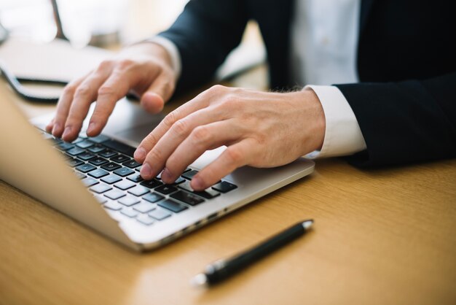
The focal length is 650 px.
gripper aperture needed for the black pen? The width across the black pen works out to 1.1 centimeters.
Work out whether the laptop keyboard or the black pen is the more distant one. Comparing the laptop keyboard with the black pen, the object at greater depth is the laptop keyboard.
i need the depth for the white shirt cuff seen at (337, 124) In this image, the depth of the white shirt cuff seen at (337, 124) is roughly 72.6 centimeters.
